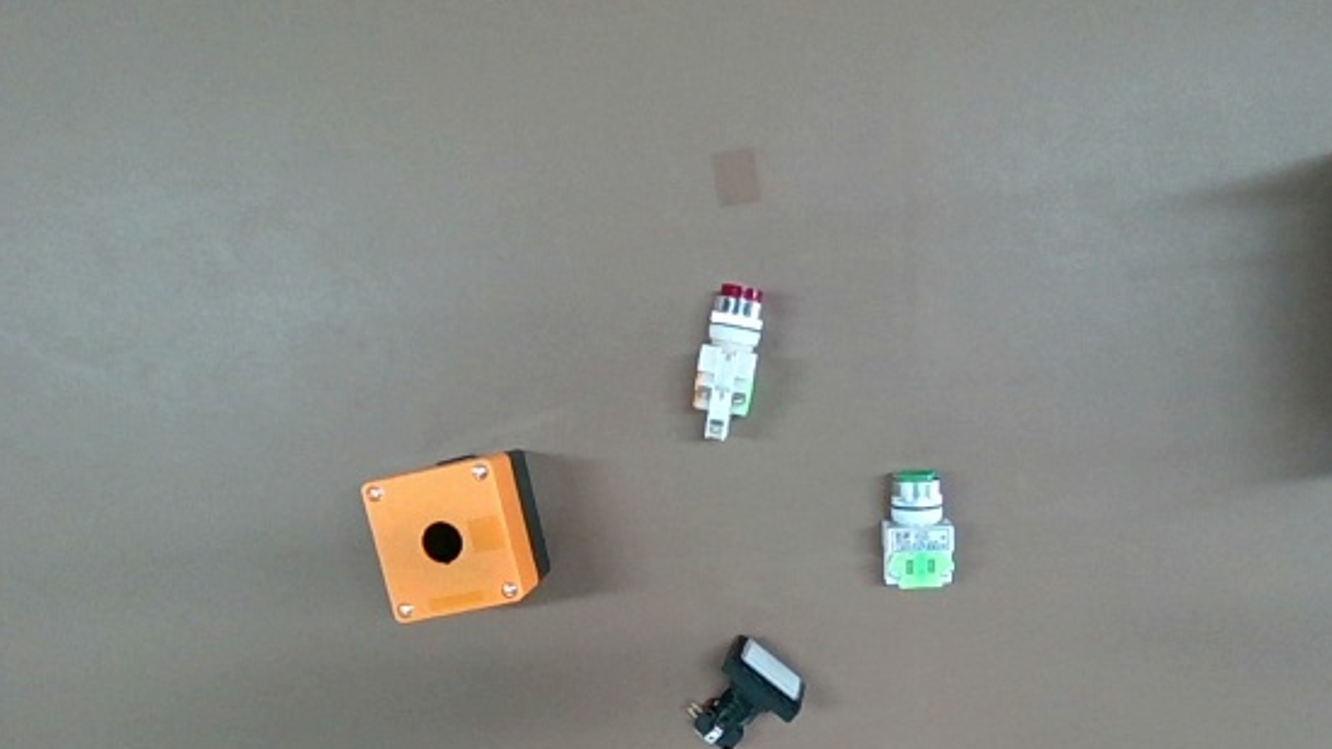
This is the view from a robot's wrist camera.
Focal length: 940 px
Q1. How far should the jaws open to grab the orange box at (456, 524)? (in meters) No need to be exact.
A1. about 0.09 m

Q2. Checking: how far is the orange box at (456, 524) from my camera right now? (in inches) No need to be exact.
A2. about 19 in

